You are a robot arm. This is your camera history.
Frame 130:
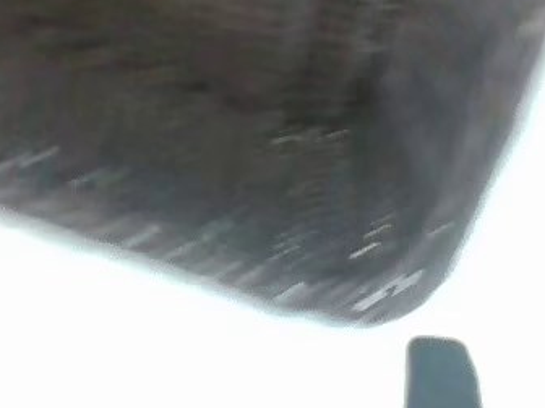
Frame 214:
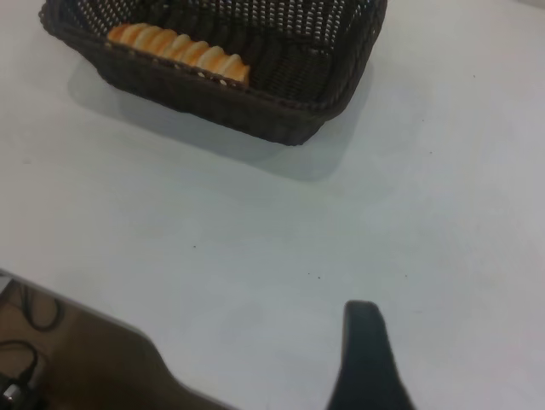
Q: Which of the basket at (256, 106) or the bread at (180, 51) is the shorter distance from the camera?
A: The basket
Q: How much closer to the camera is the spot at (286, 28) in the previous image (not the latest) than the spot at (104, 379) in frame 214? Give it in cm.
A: 80.8 cm
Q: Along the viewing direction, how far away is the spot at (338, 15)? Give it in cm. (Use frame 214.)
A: Roughly 57.4 cm
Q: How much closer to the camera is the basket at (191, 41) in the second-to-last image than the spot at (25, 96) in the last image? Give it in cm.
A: 19.4 cm
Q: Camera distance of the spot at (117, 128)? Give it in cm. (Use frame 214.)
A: Roughly 53.9 cm
